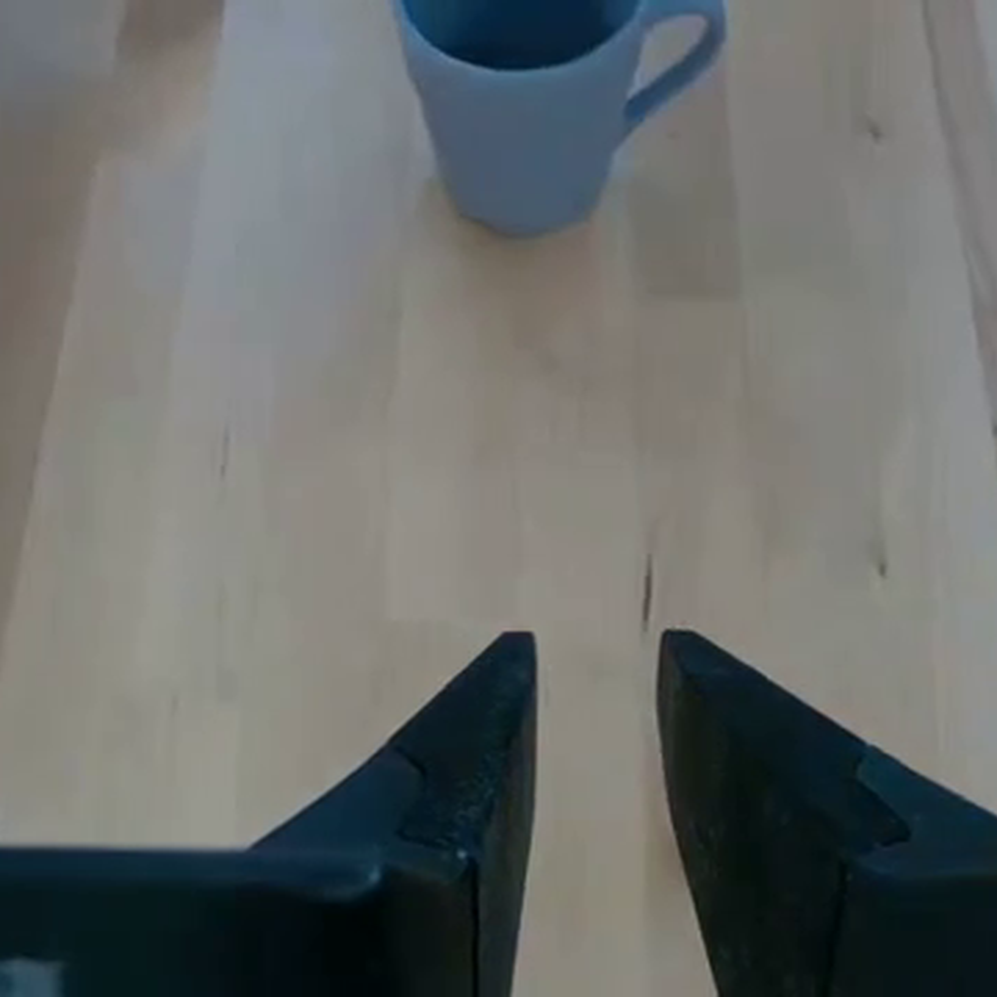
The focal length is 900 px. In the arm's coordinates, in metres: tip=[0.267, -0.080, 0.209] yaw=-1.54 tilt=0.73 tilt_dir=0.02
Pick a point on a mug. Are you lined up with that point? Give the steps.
Mug: at (516, 112)
Where the gripper would land if it went straight down: (536, 796)
Error right in the image ~ -0.007 m
Error up in the image ~ 0.218 m
Image right, in the arm's axes = (cos(yaw), sin(yaw)) = (cos(-1.54), sin(-1.54)) = (0.031, -1.000)
Image up, in the arm's axes = (-sin(yaw), cos(yaw)) = (1.000, 0.031)
Move = error right * image right + error up * image up = -0.007 * (0.031, -1.000) + 0.218 * (1.000, 0.031) = (0.218, 0.014) m
Target = tip + move = (0.267, -0.080) + (0.218, 0.014) = (0.485, -0.066) m
Length of the move = sqrt(0.218**2 + 0.014**2) = 0.218 m
Lined up (within 0.02 m)? 0.218 >= 0.02, so no
